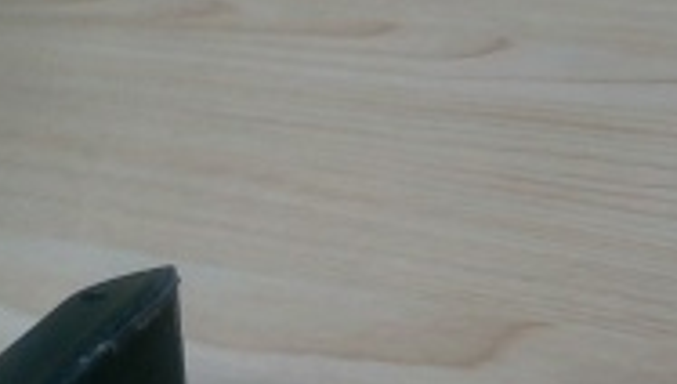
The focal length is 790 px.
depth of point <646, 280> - 157 millimeters
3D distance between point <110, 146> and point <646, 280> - 126 millimeters
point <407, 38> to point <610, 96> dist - 58 millimeters
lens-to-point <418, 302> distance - 156 millimeters
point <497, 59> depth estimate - 216 millimeters
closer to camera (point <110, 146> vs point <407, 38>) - point <110, 146>
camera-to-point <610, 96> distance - 203 millimeters
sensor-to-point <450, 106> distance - 201 millimeters
